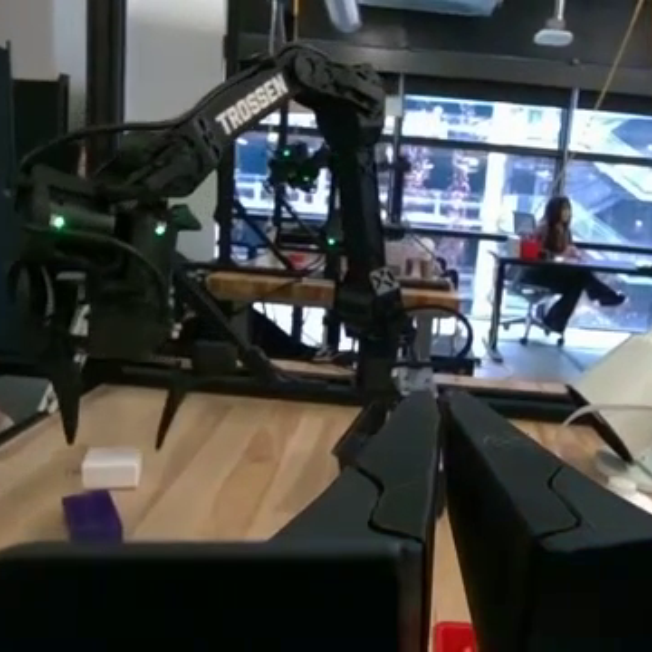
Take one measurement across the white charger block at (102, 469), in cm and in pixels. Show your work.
Actual span ≈ 4.7 cm
Edges: (82, 469), (140, 469)
Span in pixels = 140 − 82 = 58 px
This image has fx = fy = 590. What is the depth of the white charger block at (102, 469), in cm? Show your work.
Distance from the camera = focal length × actual span / span in pixels = 590 × 4.7 / 58 = 47.8 cm
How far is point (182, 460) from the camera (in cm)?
57.8
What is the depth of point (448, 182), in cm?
408.3
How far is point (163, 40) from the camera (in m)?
3.413
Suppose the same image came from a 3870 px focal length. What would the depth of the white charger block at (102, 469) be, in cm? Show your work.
Distance from the camera = focal length × actual span / span in pixels = 3870 × 4.7 / 58 = 313.6 cm
